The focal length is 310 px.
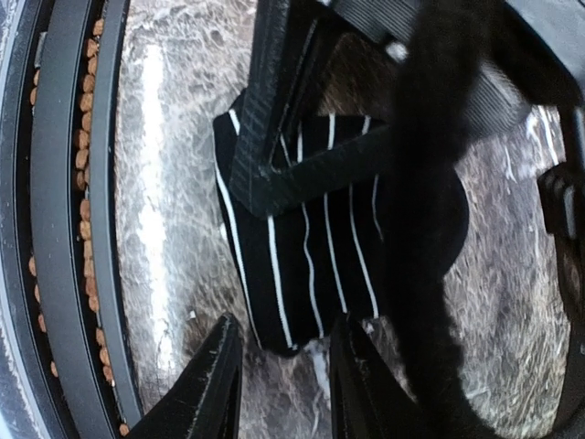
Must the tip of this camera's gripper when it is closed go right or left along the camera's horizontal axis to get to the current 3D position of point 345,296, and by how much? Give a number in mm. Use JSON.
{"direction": "right", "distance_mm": 24}

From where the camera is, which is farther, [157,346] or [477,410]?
[477,410]

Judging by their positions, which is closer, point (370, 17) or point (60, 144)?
point (370, 17)

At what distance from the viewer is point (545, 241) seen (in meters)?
0.137

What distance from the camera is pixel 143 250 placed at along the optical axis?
0.353 feet

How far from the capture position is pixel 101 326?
0.107 meters

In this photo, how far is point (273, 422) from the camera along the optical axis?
0.119m

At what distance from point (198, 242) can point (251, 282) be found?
2.4 cm

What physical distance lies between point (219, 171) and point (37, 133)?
8.1 cm

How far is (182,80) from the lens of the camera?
0.346ft

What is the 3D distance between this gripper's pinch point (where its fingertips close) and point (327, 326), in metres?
0.043

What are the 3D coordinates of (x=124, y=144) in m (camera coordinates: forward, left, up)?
(0.104, 0.059, 0.028)

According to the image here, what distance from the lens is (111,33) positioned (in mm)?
99

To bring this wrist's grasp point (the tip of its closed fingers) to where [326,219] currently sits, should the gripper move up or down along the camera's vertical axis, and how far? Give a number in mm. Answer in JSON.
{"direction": "up", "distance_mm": 30}

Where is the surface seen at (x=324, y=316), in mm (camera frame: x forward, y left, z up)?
(118, -16, -38)

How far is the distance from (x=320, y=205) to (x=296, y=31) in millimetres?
64

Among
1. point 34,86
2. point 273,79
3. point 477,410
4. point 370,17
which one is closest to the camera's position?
point 370,17

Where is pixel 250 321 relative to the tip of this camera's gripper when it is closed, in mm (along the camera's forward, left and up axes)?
(34, 14, -9)

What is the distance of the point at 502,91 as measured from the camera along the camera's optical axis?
0.041 meters

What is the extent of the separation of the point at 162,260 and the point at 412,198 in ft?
0.328

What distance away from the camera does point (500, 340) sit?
0.135m

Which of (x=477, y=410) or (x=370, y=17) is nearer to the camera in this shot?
(x=370, y=17)

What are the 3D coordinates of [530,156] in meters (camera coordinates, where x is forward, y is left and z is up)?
(0.131, -0.134, 0.035)

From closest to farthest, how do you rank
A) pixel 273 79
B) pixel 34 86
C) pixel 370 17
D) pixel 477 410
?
pixel 370 17, pixel 273 79, pixel 34 86, pixel 477 410

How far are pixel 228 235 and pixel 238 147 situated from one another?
37 mm

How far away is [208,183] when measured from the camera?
11.0cm

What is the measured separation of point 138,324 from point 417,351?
4.78 inches
